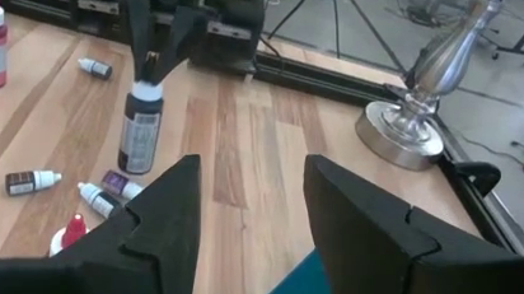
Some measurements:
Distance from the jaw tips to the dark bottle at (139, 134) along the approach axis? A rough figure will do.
25 centimetres.

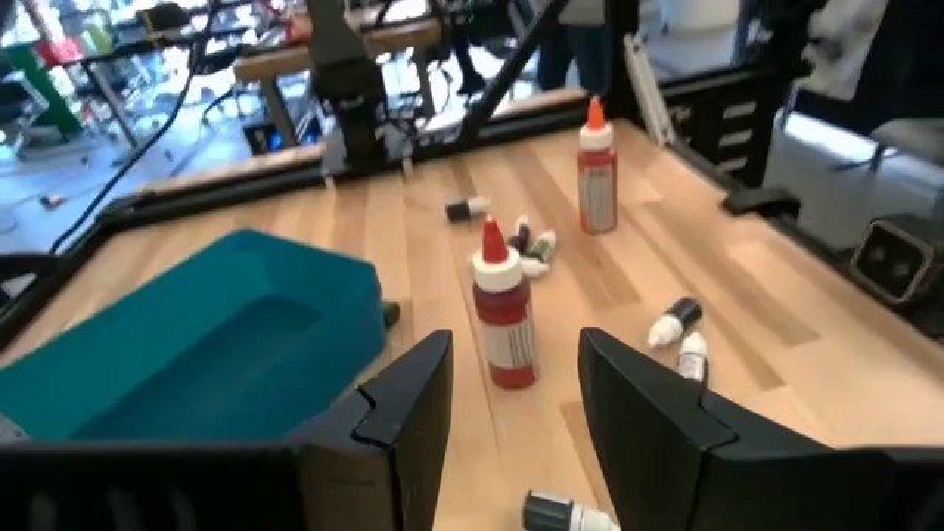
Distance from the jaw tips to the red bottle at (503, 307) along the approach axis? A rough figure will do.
15 centimetres.

